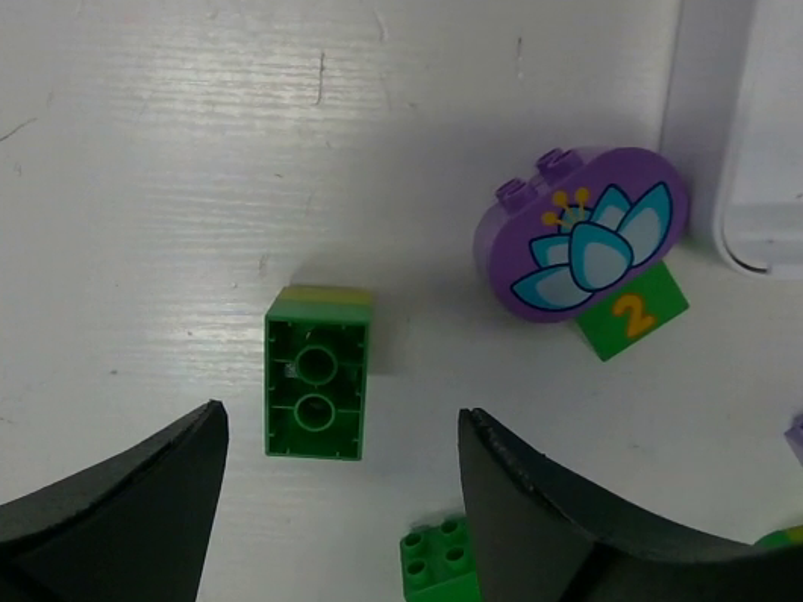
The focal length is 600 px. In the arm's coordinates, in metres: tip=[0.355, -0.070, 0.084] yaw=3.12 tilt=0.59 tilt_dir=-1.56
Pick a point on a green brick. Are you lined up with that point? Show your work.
Green brick: pixel (318, 372)
Spot straight below the gripper: (349, 368)
Offset right in the picture ≈ -0.009 m
Offset up in the picture ≈ -0.002 m
Picture right, in the arm's axes = (cos(yaw), sin(yaw)) = (cos(3.12), sin(3.12)) = (-1.000, 0.022)
Picture up, in the arm's axes = (-sin(yaw), cos(yaw)) = (-0.022, -1.000)
Move = offset right × picture right + offset up × picture up = -0.009 × (-1.000, 0.022) + (-0.002) × (-0.022, -1.000) = (0.009, 0.002) m
New position = tip + move = (0.355, -0.070) + (0.009, 0.002) = (0.364, -0.068) m
Distance to move = √(0.009² + 0.002²) = 0.009 m
Lined up (within 0.02 m)? 0.009 < 0.02, so yes
